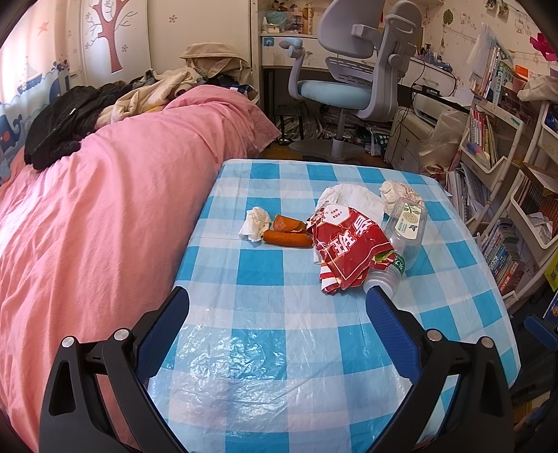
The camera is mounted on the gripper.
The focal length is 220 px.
Prompt: Which lies at the greater depth: the spot at (265, 284) or the spot at (298, 100)?
[A] the spot at (298, 100)
[B] the spot at (265, 284)
Response: [A]

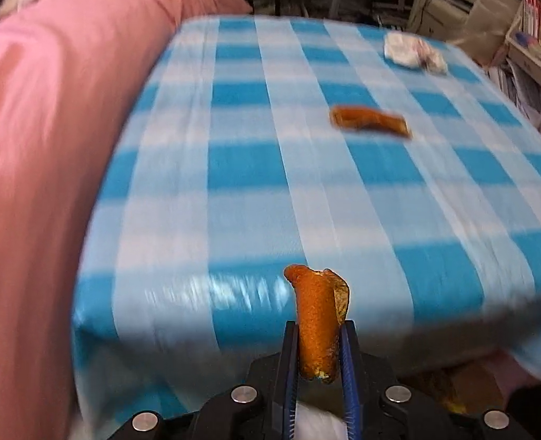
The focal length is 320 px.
Prompt: Which lies at the greater depth: the spot at (230, 251) or the spot at (433, 187)?
[A] the spot at (230, 251)
[B] the spot at (433, 187)
Response: [B]

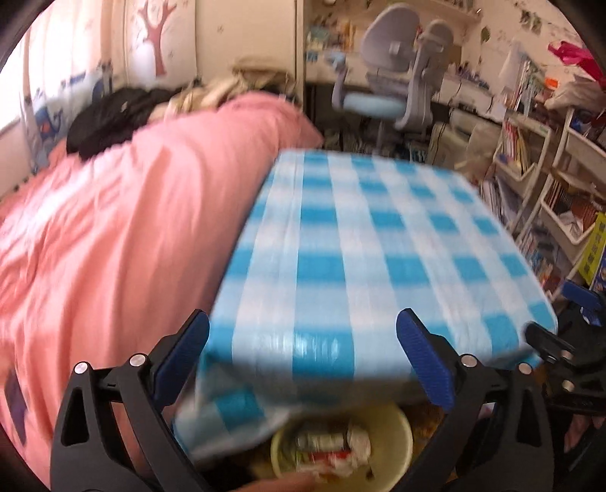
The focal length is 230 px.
Prompt: Which lies at the greater depth: the spot at (119, 319) or the spot at (198, 189)?
[A] the spot at (119, 319)
[B] the spot at (198, 189)
Response: [B]

